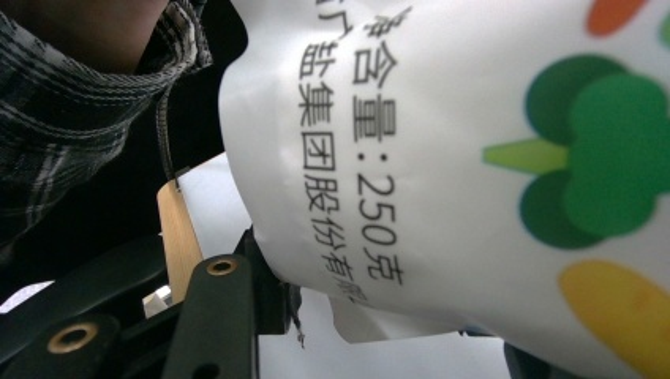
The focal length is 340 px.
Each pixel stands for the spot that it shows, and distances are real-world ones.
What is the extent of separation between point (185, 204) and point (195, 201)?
1.4cm

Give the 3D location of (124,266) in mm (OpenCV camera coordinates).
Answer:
(-227, 83, 369)

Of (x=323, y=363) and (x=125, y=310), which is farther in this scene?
(x=125, y=310)

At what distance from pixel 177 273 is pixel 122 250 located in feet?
0.450

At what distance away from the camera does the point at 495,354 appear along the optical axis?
0.525ft

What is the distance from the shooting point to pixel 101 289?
34.9 centimetres

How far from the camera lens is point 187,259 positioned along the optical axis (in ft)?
1.002

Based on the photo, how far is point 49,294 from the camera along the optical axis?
36.2 cm

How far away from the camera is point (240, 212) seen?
0.312 meters

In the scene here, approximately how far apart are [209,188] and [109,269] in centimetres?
14.1

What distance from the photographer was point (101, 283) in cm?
35.5

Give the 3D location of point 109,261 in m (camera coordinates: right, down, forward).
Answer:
(-0.250, 0.081, 0.380)

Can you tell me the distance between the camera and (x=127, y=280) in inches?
13.84

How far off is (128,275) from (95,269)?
0.052 meters

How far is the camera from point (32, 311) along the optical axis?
34.7 cm

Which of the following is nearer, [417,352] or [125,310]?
[417,352]

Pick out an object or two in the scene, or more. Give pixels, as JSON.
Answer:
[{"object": "white bag", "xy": [476, 196]}]
